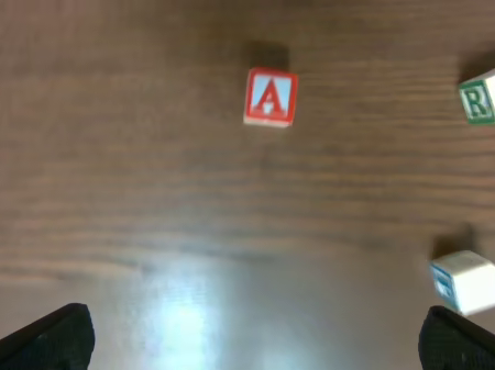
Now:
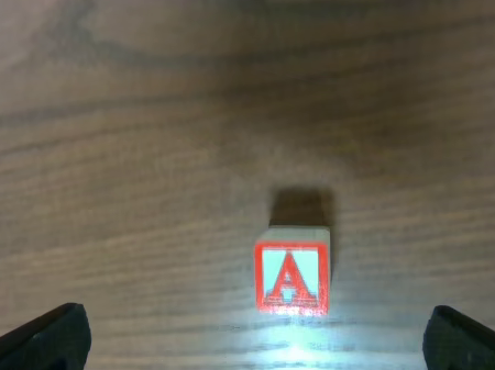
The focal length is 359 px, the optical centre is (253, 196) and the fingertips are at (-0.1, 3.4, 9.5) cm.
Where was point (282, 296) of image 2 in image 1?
[263, 110]
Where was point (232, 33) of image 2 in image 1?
out of view
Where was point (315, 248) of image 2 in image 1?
[289, 78]
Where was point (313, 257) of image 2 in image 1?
[288, 83]
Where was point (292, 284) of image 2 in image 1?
[271, 102]
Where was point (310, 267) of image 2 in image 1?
[285, 90]
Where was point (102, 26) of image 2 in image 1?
out of view
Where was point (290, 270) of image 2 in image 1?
[272, 91]
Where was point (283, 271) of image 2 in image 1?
[266, 92]
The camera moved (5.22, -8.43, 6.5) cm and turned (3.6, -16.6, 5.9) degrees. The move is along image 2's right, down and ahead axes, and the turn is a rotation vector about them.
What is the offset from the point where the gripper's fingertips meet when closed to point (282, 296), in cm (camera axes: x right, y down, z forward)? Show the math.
In image 1: (263, 110)
Lens distortion: small
With the camera's turn undone = (263, 110) rotated by (-3.6, 16.6, -5.9) degrees = (362, 124)
Parallax in y = 124 − 296 = -172 px
Pixels from centre = 124 − 196 = -72 px
Depth = (focal length × move down − pixels from centre × move ahead) / parallax = (359 × (-8.43) − (-72) × 6.5) / (-172) = (-3026.37 − (-468)) / (-172) = -2558.37 / (-172) = 14.9 cm
Right of the camera = (x − centre x) × depth / focal length = (282 − 253) × 14.9 / 359 = 1.2 cm
Down from the camera = (y − centre y) × depth / focal length = (296 − 196) × 14.9 / 359 = 4.2 cm
Offset = (right, down, depth) − fingertips = (1.2, 4.2, 14.9) − (-0.1, 3.4, 9.5) = (1.3, 0.8, 5.4) cm
Between the fingers? no
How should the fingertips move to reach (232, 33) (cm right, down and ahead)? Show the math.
In image 1: out of view, so can't triangulate
Estimated depth ≈ 17.2 cm
Right of the camera = (x − centre x) × depth / focal length = (232 − 253) × 17.2 / 359 = -1.0 cm
Down from the camera = (y − centre y) × depth / focal length = (33 − 196) × 17.2 / 359 = -7.8 cm
Offset = (right, down, depth) − fingertips = (-1.0, -7.8, 17.2) − (-0.1, 3.4, 9.5) = (-0.9, -11.2, 7.7) cm
Between the fingers? no
